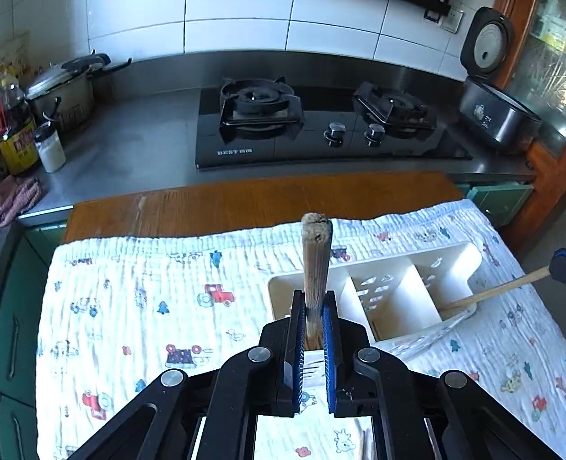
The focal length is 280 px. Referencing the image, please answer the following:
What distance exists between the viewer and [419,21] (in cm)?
74.1

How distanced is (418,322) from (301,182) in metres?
0.334

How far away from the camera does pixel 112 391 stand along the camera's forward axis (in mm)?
233

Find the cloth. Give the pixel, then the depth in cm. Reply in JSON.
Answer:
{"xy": [137, 298], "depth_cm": 31.6}

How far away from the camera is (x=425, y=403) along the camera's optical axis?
0.195 feet

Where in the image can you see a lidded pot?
(65, 87)

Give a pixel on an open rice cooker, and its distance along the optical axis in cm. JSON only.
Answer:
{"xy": [494, 115], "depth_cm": 67.4}

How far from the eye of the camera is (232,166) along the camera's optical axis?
0.531 m

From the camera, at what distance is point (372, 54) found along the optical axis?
841 millimetres

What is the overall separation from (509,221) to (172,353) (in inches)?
46.38

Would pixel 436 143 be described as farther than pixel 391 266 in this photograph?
Yes

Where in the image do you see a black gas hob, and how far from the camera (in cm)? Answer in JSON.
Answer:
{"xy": [311, 128], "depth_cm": 66.1}

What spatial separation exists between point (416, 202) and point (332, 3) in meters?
0.711

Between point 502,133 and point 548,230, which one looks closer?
point 502,133

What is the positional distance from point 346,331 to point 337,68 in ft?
3.185

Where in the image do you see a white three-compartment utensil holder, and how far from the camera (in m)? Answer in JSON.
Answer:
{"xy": [467, 262], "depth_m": 0.227}

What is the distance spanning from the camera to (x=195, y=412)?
65 millimetres

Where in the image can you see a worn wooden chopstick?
(316,252)

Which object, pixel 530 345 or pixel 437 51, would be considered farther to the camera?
pixel 437 51

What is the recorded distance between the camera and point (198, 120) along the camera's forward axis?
2.107 ft

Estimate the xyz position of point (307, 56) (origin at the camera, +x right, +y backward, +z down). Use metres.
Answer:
(0.065, -0.799, -0.566)

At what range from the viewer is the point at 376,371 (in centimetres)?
6.7

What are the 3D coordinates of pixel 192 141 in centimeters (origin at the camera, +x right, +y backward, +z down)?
(-20.2, -58.0, -19.2)
